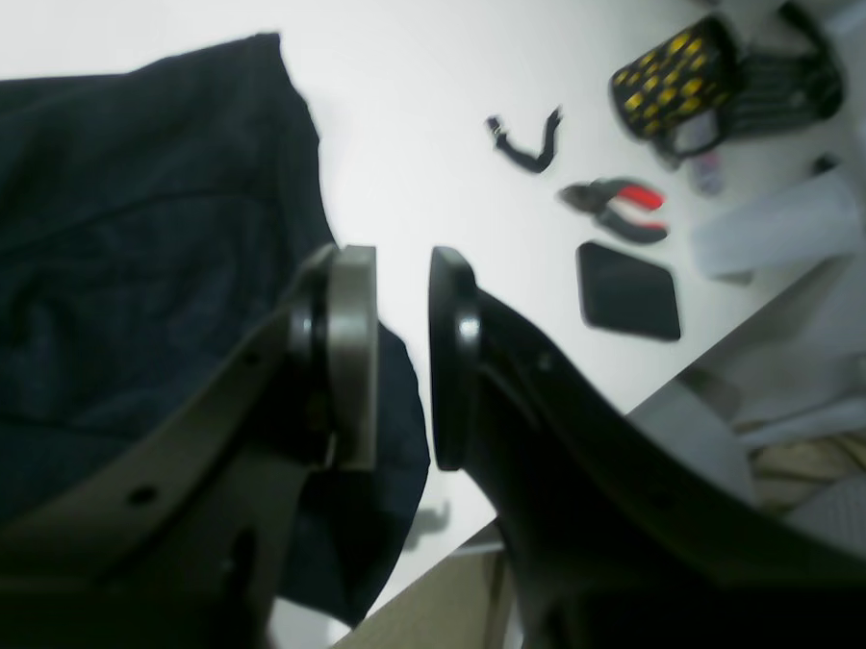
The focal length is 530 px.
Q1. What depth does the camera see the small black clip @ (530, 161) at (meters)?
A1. 0.460

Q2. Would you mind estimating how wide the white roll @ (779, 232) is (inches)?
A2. 2.9

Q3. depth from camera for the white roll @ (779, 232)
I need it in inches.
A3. 21.7

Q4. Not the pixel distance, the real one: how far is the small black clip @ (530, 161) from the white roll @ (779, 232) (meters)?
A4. 0.305

